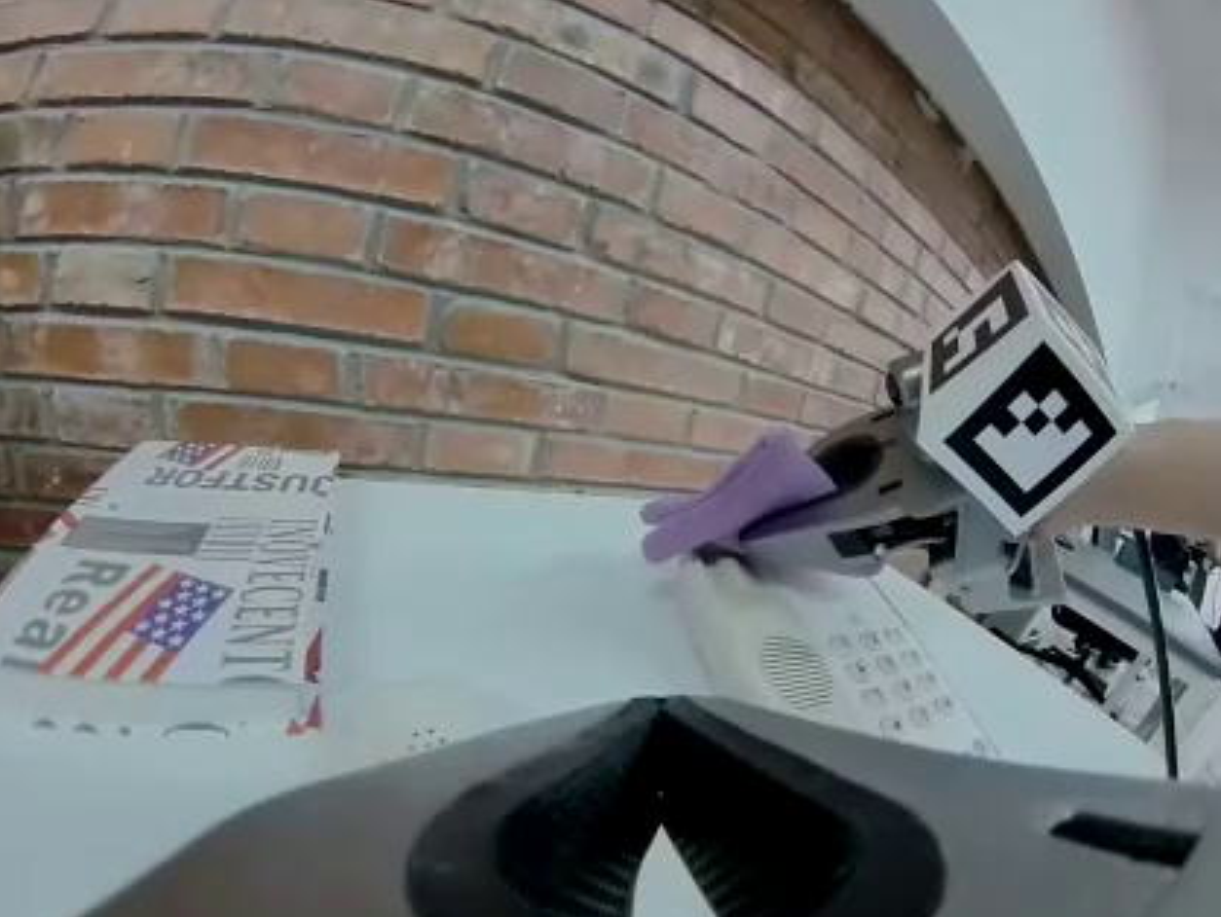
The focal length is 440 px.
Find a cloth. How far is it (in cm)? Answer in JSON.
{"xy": [772, 480], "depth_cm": 23.1}
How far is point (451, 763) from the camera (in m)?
0.070
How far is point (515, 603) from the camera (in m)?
0.284
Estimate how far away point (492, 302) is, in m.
0.376
